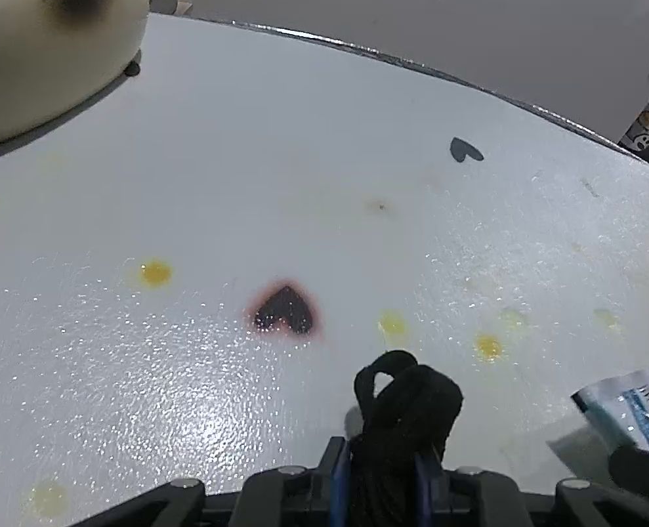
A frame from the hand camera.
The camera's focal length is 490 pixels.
measured depth of the white table at [252, 153] (centimetres): 28
measured depth of the sachet at [642, 415] (centimetres): 19
measured depth of the spot at pixel [453, 446] (centimetres): 19
measured depth of the spot at pixel [474, 51] (centimetres): 96
measured depth of the spot at pixel [423, 81] (centimetres): 39
measured depth of the spot at pixel [256, 48] (centimetres): 36
